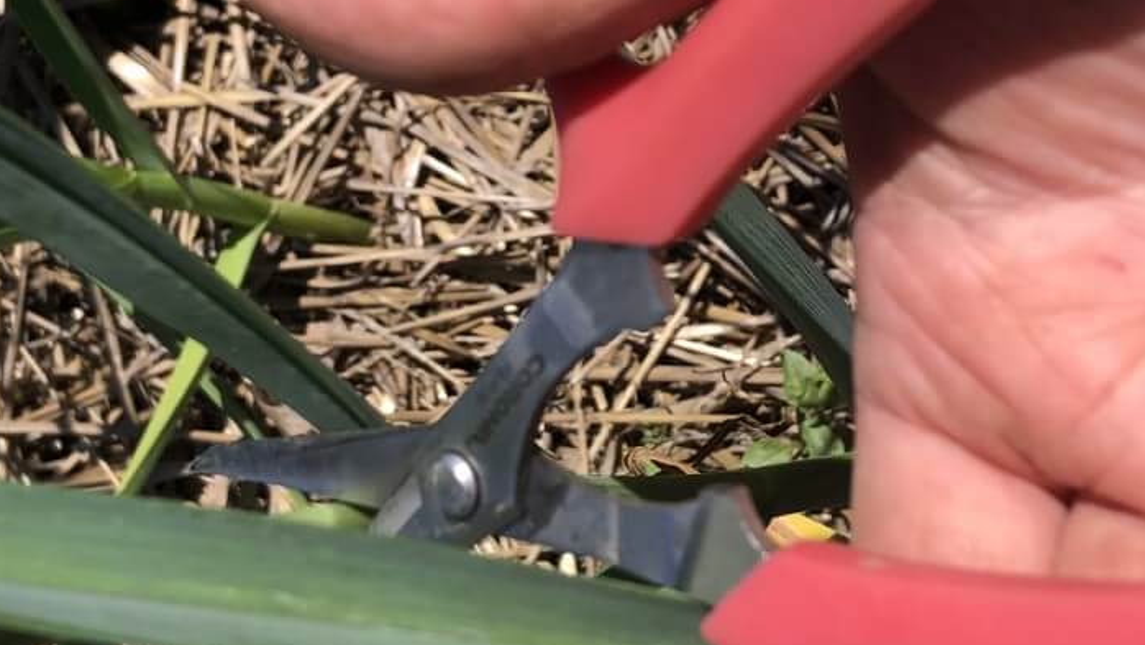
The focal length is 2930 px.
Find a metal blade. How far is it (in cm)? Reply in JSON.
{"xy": [519, 394], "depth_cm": 34.2}
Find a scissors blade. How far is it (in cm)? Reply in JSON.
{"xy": [643, 529], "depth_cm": 33.1}
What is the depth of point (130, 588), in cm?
26.6
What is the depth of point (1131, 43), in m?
0.346
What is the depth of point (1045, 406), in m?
0.358
